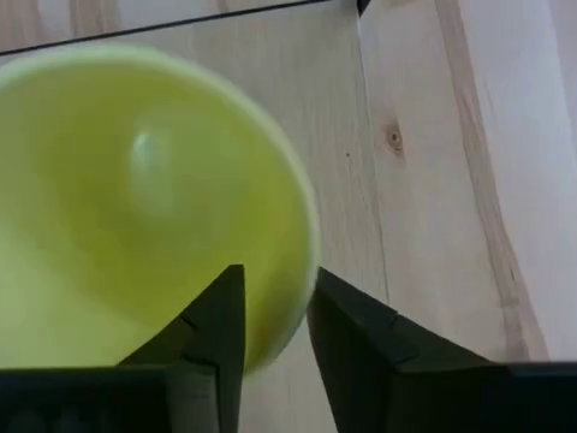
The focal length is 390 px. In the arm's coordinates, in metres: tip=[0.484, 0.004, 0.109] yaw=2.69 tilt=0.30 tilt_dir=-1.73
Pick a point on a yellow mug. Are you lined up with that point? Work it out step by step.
Yellow mug: pixel (105, 206)
Going straight down, the gripper lands at: (285, 281)
Gap right in the picture ≈ -0.065 m
Gap up in the picture ≈ 0.020 m
Picture right, in the arm's axes = (cos(yaw), sin(yaw)) = (cos(2.69), sin(2.69)) = (-0.900, 0.436)
Picture up, in the arm's axes = (-sin(yaw), cos(yaw)) = (-0.436, -0.900)
Move = gap right * picture right + gap up * picture up = -0.065 * (-0.900, 0.436) + 0.020 * (-0.436, -0.900) = (0.050, -0.046) m
New position = tip + move = (0.484, 0.004) + (0.050, -0.046) = (0.534, -0.042) m
Distance to move = sqrt(0.050^2 + (-0.046)^2) = 0.068 m
Lined up (within 0.02 m)? 0.068 >= 0.02, so no
